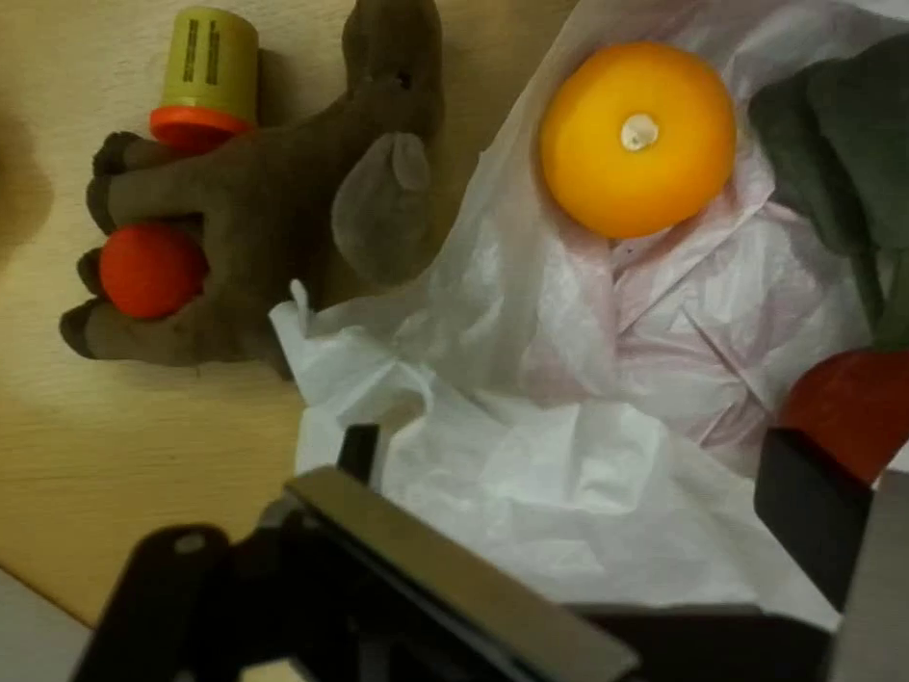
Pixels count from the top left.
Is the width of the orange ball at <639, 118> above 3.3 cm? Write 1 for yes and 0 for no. 1
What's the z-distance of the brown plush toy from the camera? 29.2 cm
